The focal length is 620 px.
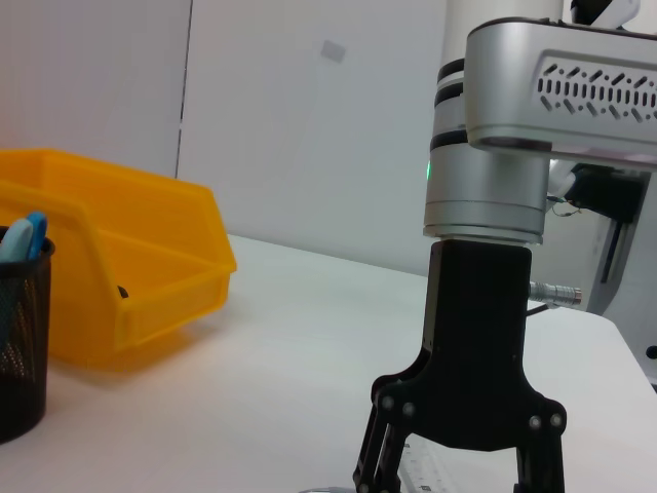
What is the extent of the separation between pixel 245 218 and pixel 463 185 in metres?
0.657

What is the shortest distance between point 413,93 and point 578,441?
479 millimetres

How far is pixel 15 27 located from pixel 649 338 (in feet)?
6.228

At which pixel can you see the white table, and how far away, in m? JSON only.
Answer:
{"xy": [258, 390], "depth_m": 0.454}

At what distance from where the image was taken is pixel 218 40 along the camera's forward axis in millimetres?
829

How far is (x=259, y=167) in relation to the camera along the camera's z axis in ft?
2.809

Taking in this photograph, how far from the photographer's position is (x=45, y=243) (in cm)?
36.3

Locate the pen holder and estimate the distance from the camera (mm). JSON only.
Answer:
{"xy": [15, 350], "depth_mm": 342}

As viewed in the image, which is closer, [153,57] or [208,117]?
[153,57]

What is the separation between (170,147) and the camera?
0.859 meters

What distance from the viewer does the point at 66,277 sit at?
16.64 inches

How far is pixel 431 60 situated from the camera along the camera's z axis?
77.9 cm

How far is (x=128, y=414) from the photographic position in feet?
1.307

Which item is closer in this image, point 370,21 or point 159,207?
point 159,207

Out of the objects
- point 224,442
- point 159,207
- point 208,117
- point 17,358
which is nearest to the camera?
point 17,358

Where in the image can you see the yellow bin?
(114, 271)

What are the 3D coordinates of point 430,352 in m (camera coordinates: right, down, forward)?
(0.043, 0.041, 0.245)

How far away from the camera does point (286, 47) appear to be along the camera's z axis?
81.2cm

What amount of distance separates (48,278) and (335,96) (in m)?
0.535

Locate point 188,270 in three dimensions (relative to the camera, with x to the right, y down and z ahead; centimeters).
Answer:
(-11.2, 1.8, 52.8)
